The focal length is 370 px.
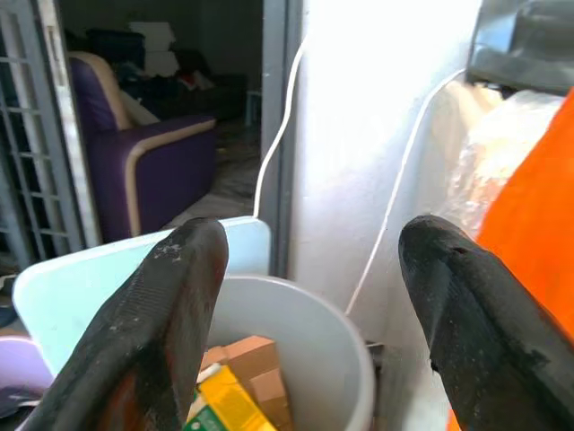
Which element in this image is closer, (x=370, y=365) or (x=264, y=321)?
(x=370, y=365)

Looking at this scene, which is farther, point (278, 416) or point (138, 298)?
point (278, 416)

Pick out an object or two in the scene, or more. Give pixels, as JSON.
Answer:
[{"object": "bucket", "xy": [306, 323]}]

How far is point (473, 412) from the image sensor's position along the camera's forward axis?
68 mm

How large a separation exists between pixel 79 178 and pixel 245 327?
0.97 m

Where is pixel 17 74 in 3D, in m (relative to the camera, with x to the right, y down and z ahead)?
(-0.792, -0.412, 1.056)

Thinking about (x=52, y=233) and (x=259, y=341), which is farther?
(x=52, y=233)

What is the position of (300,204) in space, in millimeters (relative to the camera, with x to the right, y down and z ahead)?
(30, -32, 1012)

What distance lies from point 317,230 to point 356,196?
0.492 feet

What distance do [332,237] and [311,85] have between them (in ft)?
1.35

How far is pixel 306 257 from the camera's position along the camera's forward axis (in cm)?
106.9

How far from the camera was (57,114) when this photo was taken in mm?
1102

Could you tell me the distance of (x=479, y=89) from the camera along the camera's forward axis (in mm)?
704

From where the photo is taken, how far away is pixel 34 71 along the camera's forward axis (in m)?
1.03

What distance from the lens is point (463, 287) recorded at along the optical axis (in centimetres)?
6.8

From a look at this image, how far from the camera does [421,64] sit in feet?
2.69

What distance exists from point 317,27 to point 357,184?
0.39 metres

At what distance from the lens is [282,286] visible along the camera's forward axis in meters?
0.52
